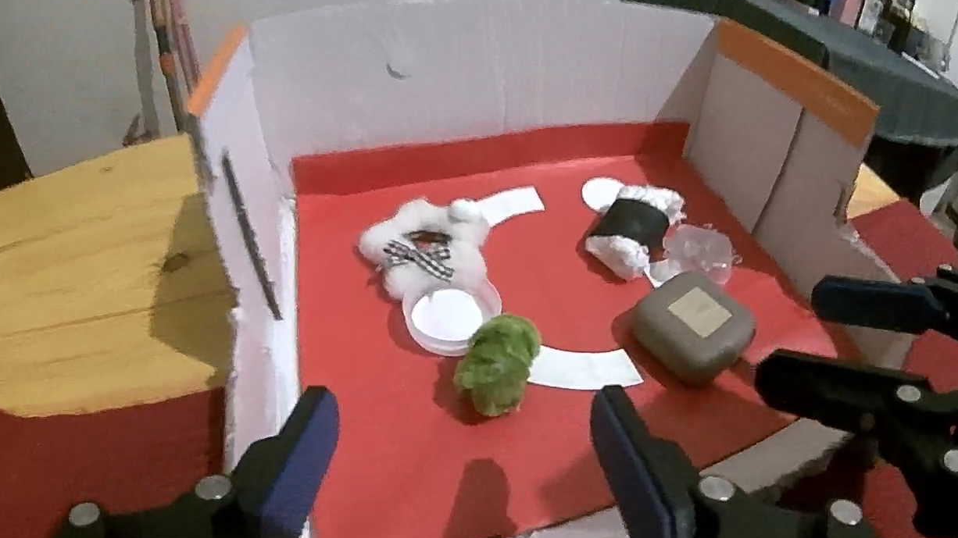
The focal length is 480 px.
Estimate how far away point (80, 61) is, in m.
0.866
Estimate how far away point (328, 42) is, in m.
0.209
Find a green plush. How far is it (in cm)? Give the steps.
Pixel: (495, 368)
Edges: (479, 411), (513, 314)
Size in pixels = sqrt((513 - 479)^2 + (411 - 314)^2) = 103 px
True size: about 3.7 cm
Distance from the camera = focal length * true size / size in pixels = 480 * 3.7 / 103 = 17.2 cm
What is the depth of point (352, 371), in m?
0.186
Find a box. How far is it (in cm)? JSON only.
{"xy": [304, 94], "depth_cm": 22.2}
